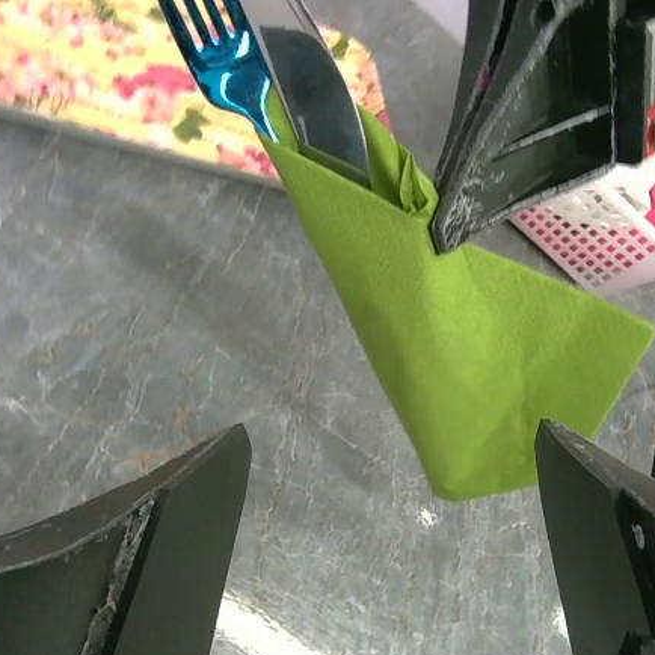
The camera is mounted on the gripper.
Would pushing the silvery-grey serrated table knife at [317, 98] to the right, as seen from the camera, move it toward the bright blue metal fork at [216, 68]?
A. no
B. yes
A
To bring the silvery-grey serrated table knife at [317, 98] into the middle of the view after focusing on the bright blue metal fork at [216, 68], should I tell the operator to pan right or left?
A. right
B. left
A
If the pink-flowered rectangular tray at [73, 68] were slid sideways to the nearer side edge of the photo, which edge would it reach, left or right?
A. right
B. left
B
